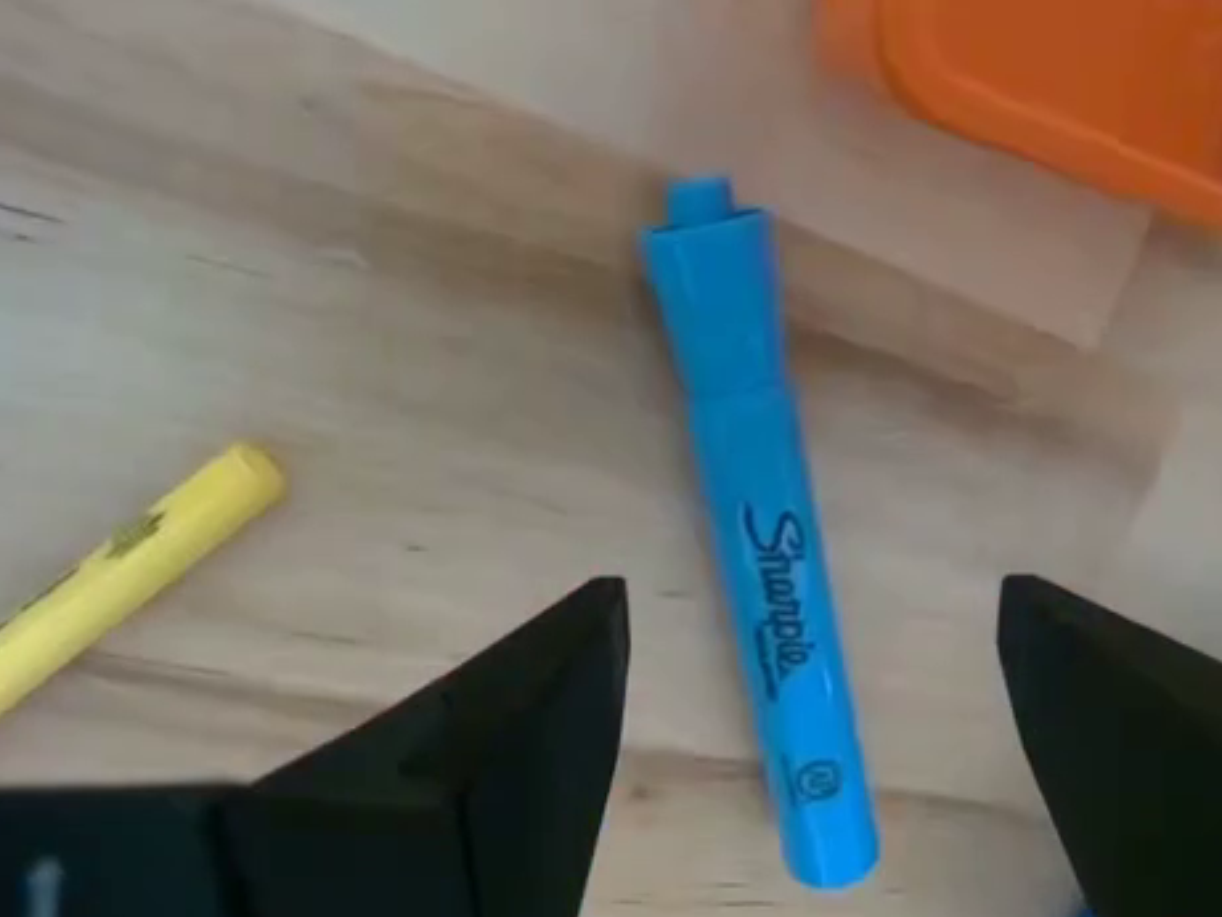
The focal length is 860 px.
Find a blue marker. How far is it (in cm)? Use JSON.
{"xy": [767, 669], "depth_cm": 13.7}
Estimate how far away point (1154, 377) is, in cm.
15.8
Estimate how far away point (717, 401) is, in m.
0.12
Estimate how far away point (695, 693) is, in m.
0.15
